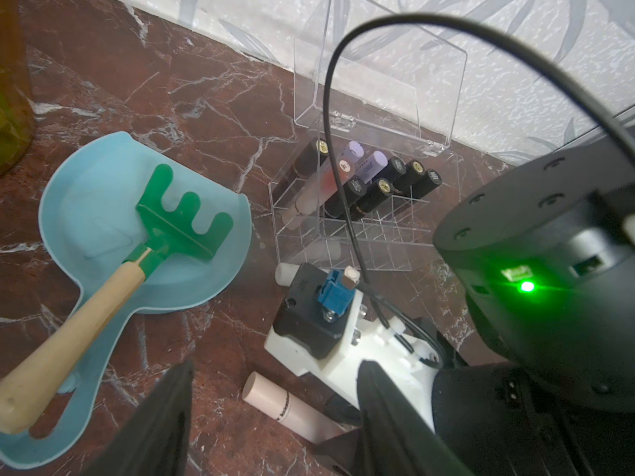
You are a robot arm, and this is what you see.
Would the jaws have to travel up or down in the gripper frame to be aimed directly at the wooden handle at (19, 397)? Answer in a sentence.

In the gripper's own frame, the vertical direction toward the wooden handle at (19, 397) is down.

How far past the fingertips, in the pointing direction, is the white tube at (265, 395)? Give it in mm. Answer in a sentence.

Along where the gripper points, the separation between its tips and the white tube at (265, 395) is 69mm.

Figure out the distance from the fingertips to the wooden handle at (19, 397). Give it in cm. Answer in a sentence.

Measured at the fingertips, my distance to the wooden handle at (19, 397) is 11.3cm.

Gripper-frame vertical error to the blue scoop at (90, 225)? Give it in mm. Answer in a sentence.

For the arm to point straight at the blue scoop at (90, 225), its up/down shift in the end effector's frame is 22mm down.

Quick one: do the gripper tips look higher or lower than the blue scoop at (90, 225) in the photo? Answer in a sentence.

The gripper tips are lower in the photo.

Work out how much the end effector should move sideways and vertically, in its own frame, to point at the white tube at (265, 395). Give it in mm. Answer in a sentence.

Aligning the claw with the white tube at (265, 395) in the gripper's frame takes 6mm to the left and 116mm down.

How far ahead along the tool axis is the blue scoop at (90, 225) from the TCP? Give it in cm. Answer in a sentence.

Depth-wise, along the approach, the blue scoop at (90, 225) lies in front of the fingers by 13.0cm.

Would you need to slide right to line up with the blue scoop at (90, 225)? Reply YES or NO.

NO

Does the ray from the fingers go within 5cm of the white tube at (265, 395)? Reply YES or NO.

NO

